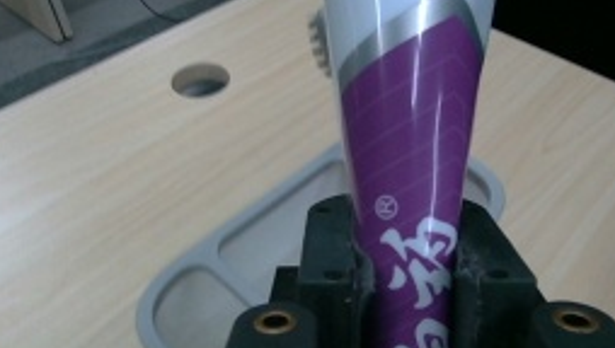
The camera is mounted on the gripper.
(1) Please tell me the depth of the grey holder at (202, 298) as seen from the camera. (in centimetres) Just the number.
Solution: 19.7
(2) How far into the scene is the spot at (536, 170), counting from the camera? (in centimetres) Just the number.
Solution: 37.9
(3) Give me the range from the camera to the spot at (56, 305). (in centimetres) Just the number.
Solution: 31.2
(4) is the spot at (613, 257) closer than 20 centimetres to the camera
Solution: no
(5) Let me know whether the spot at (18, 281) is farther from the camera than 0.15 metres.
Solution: yes
